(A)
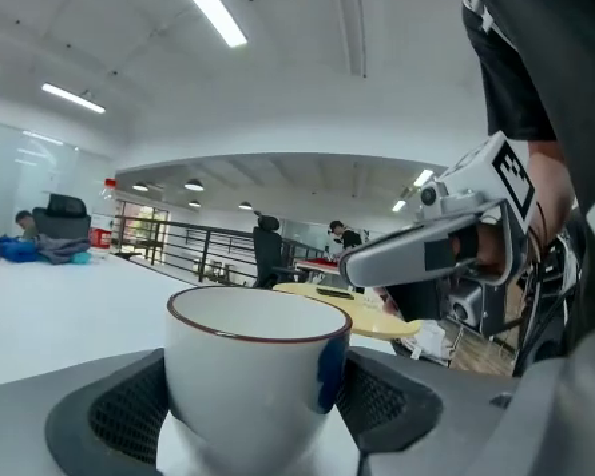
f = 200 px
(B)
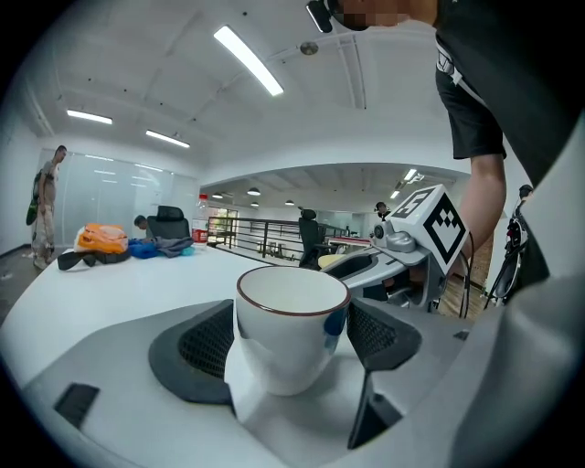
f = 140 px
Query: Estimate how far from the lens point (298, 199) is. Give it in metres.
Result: 5.06 meters
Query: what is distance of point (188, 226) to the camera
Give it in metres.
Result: 1.47 meters
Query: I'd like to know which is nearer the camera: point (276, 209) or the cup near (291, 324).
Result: the cup near (291, 324)
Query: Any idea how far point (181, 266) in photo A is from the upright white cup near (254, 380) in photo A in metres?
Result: 4.15 meters
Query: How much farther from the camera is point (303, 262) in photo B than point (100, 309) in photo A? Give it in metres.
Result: 1.47 meters
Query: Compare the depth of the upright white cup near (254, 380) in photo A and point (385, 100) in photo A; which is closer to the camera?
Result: the upright white cup near (254, 380) in photo A
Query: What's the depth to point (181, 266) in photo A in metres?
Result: 3.49 meters
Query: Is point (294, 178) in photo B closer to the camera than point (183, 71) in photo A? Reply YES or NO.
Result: NO
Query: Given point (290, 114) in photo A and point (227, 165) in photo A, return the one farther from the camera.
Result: point (227, 165) in photo A
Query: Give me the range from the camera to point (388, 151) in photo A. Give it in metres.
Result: 2.41 meters
